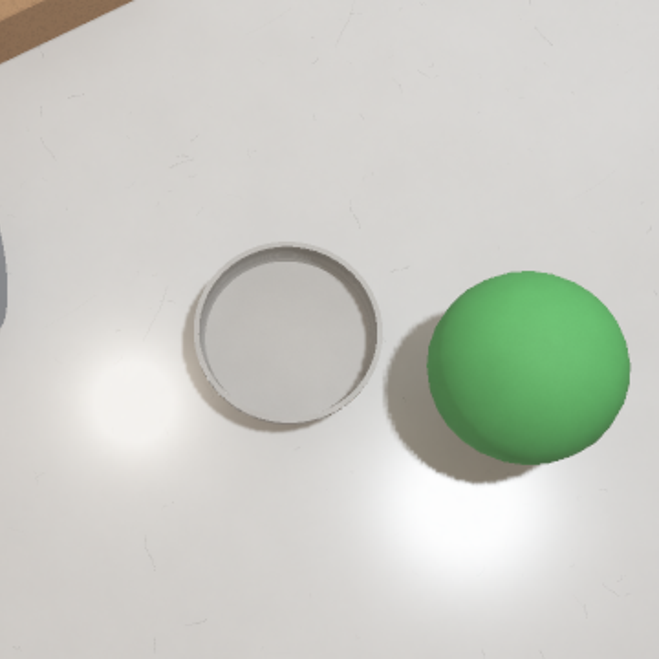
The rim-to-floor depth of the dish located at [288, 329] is 1.2 centimeters.
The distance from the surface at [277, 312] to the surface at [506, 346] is 10.4 centimeters.
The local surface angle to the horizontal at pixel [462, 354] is 54 deg.
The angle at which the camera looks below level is 72 deg.
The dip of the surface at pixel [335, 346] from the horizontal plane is 0 deg.
